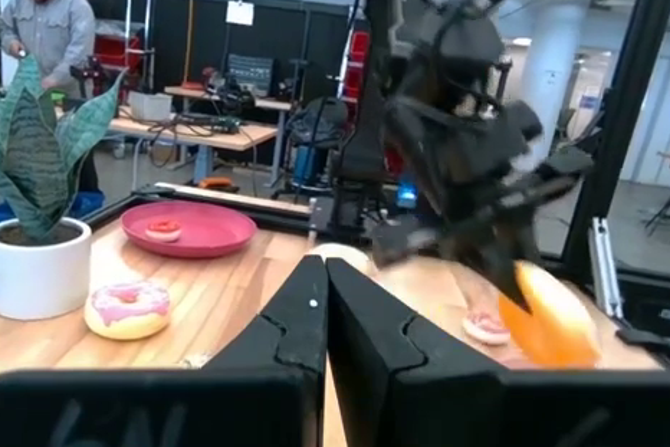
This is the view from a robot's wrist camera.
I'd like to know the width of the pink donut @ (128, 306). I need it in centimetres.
7.6 centimetres

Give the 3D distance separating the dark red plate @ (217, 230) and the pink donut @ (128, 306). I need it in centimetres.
29.5 centimetres

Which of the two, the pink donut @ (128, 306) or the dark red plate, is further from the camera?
the dark red plate

